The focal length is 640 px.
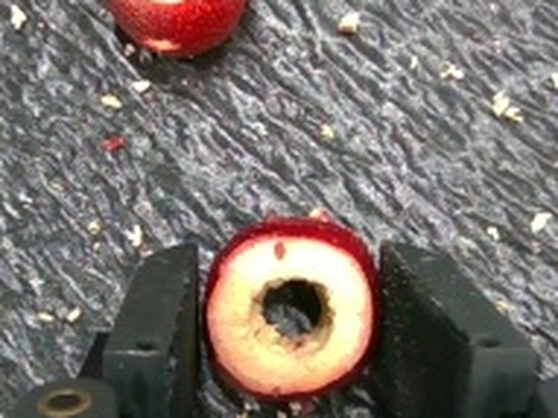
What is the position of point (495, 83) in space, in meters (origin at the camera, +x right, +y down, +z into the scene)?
(0.040, -0.023, 0.121)

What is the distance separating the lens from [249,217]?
120mm

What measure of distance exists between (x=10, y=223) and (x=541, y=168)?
9.9cm

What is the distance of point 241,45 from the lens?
0.126 metres

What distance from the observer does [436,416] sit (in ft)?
0.258

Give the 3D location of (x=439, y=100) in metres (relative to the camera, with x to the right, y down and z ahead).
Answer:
(0.030, -0.020, 0.122)

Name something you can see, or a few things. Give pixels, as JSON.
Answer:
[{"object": "cored fruit ring", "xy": [290, 311]}]

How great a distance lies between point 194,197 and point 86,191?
2.1cm

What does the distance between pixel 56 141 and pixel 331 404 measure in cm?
7.2

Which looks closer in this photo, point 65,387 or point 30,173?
point 65,387

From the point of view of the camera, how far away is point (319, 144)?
12.2 centimetres

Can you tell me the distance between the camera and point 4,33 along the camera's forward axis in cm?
12.6

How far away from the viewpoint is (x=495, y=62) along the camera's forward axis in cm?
12.2

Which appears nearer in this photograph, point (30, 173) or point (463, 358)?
point (463, 358)

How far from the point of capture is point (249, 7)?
0.417 feet

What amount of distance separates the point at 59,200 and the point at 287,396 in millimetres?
58

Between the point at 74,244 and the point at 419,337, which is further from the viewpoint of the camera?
the point at 74,244

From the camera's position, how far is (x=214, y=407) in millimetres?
112
